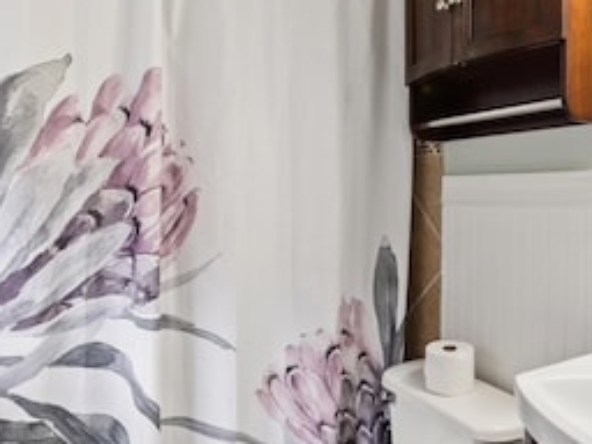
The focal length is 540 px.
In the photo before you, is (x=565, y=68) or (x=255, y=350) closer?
(x=565, y=68)

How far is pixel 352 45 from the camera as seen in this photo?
1622mm

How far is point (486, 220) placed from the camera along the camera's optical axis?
147cm

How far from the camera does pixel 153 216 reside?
1355 millimetres

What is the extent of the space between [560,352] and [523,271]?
0.21 meters

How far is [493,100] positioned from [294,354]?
902mm

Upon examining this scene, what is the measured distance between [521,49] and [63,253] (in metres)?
1.15

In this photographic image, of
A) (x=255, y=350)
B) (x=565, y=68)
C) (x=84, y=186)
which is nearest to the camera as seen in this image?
(x=565, y=68)

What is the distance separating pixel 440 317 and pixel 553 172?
2.00 feet

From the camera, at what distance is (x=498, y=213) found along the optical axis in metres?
1.42

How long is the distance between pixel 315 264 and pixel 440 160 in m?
0.51

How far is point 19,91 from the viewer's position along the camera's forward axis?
1252 mm

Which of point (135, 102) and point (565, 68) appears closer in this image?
point (565, 68)

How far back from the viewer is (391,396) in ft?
5.10

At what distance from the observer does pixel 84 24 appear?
1.30 metres

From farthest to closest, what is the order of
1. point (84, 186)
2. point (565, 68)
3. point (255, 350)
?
point (255, 350)
point (84, 186)
point (565, 68)

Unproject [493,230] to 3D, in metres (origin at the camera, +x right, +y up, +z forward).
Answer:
(0.55, -0.02, 1.44)

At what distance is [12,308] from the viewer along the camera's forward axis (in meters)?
1.29

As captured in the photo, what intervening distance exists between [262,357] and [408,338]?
1.76 ft

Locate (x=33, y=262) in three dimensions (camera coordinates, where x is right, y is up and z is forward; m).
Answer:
(-0.58, -0.08, 1.29)

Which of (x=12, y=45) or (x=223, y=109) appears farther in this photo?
(x=223, y=109)

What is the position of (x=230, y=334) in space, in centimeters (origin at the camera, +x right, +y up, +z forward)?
(-16, -29, 150)

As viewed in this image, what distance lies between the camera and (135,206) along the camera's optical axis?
1.35m
